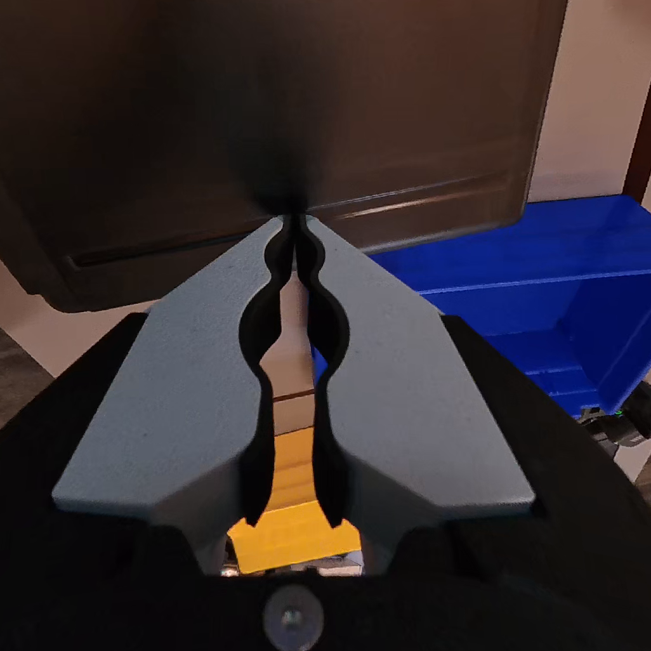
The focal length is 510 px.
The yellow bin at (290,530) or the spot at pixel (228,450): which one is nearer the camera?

That's the spot at pixel (228,450).

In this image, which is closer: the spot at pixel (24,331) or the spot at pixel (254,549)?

The spot at pixel (24,331) is in front.

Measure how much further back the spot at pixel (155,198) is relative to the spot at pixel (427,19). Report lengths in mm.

Roughly 25 mm.

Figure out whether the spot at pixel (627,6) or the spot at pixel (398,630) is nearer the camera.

It's the spot at pixel (398,630).

